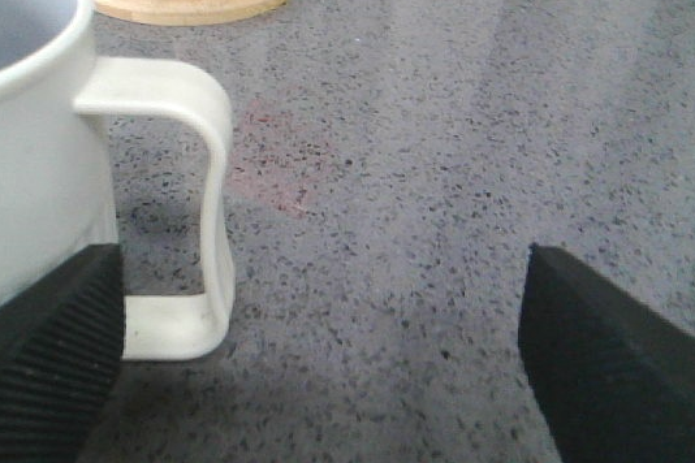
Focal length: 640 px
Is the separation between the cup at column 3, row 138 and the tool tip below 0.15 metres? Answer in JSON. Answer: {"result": true}
